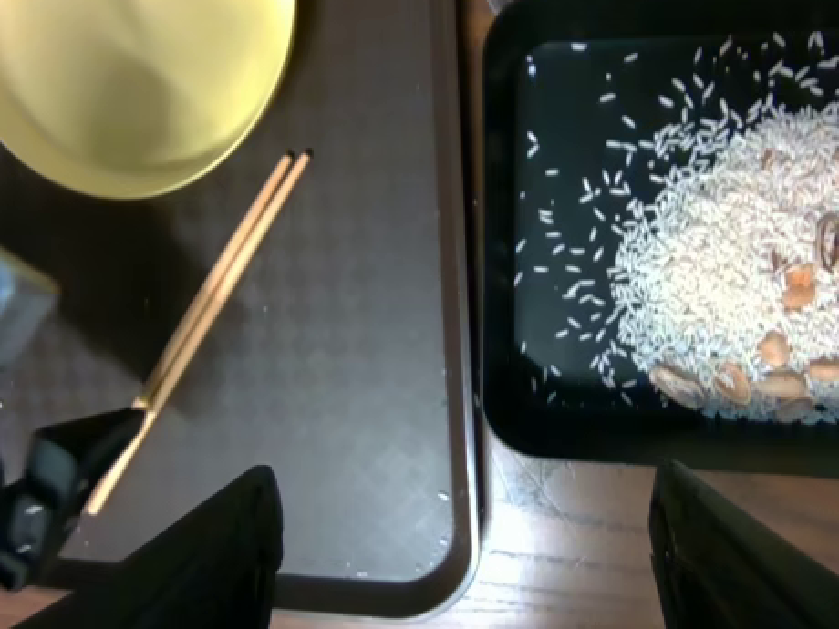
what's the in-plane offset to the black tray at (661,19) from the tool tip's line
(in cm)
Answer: Adjust 8.4 centimetres right and 7.5 centimetres up.
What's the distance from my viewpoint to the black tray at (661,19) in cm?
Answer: About 24.1 centimetres from the camera.
